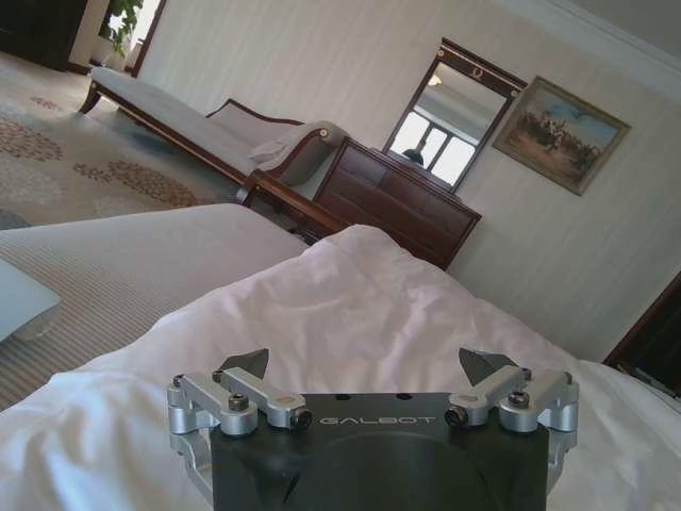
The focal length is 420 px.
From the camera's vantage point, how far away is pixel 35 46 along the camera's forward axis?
3633mm

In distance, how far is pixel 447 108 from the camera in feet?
10.83

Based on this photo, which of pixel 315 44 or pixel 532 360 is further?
pixel 315 44

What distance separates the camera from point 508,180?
3328 millimetres

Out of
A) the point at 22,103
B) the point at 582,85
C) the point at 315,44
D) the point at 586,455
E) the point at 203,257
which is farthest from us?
the point at 315,44

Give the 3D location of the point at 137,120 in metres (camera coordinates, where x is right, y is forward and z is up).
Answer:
(-1.774, 3.607, 1.218)

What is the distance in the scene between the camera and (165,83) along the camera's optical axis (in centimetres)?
370.7

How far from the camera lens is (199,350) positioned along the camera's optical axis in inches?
16.01

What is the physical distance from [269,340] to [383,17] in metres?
3.45

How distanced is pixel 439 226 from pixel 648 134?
5.578 feet

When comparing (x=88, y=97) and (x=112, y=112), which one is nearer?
(x=88, y=97)

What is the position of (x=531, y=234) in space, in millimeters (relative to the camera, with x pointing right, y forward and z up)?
(1518, 3365, 215)

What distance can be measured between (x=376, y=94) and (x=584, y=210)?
188.4 centimetres

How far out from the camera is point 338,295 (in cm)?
80.4

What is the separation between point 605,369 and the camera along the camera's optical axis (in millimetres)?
1562

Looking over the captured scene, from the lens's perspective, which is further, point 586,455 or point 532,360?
point 532,360

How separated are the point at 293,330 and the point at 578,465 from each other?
1.782 feet

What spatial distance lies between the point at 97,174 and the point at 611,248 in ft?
11.87

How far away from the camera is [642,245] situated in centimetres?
321.0

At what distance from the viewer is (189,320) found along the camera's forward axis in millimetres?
454

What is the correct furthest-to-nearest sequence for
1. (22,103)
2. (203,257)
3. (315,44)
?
1. (315,44)
2. (22,103)
3. (203,257)

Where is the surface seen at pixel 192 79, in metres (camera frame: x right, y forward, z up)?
(-1.323, 3.659, 1.599)

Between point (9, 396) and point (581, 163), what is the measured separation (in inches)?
142.38
